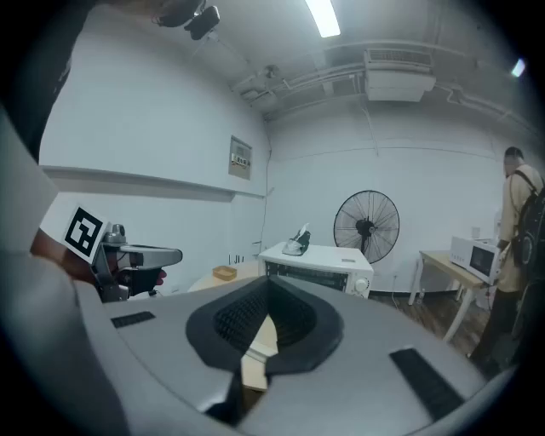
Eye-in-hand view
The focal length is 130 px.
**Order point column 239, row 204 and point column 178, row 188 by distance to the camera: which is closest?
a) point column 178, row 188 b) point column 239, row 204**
a

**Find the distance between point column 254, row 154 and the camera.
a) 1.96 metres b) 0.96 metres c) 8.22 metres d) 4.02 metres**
a

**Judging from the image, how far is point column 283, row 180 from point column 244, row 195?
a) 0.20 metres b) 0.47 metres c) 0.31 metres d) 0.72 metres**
d

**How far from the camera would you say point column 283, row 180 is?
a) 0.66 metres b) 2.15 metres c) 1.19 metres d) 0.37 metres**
b

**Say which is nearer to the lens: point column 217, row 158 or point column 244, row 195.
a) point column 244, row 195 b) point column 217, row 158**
b

